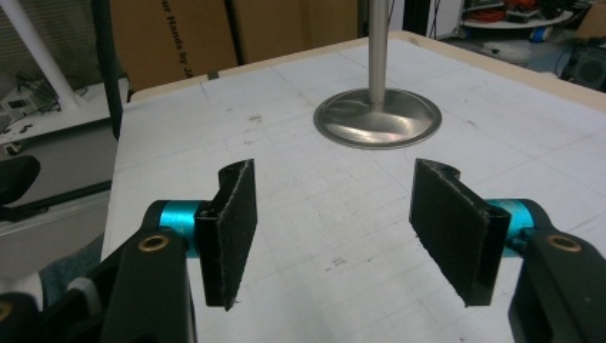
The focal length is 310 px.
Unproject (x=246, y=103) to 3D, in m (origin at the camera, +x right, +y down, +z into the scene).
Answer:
(-0.080, -0.096, 0.442)

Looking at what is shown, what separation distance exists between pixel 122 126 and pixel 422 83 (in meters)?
0.42

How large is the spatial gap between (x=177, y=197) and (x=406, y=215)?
0.20 metres

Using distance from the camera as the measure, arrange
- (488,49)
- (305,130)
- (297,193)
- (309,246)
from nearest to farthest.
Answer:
(309,246), (297,193), (305,130), (488,49)

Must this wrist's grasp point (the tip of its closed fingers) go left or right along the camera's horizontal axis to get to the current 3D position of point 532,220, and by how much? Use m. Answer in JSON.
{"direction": "right", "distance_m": 0.047}

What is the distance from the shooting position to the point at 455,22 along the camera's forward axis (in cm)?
233.3

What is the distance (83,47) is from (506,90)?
2623mm

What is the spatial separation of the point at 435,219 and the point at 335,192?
0.609 feet

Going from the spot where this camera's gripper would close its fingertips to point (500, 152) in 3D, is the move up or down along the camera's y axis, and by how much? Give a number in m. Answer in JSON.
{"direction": "up", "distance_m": 0.025}

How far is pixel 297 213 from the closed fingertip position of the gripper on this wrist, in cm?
14.8

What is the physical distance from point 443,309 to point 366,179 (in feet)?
0.42

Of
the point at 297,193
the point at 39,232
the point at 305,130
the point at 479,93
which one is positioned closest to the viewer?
the point at 297,193

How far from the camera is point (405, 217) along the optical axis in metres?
0.24

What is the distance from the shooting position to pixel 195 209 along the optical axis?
0.08 meters

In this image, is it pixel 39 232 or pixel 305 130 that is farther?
pixel 39 232

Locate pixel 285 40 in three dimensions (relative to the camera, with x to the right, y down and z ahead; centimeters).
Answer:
(-10.2, -76.1, 180.9)

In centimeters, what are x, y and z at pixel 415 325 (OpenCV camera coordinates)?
(6.5, 8.8, 17.7)

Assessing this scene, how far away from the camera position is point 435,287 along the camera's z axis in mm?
193

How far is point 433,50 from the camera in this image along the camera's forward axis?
0.57m

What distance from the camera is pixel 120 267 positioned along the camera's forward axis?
0.06 m

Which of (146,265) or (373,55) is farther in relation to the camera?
(373,55)

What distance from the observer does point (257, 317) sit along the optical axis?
19.0cm

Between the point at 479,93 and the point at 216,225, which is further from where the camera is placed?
the point at 479,93

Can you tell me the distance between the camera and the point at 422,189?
9.6cm

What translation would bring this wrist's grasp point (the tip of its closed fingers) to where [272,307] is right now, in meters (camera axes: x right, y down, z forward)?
(-0.028, 0.079, 0.082)

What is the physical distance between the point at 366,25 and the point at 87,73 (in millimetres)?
2015

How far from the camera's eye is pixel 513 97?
375 millimetres
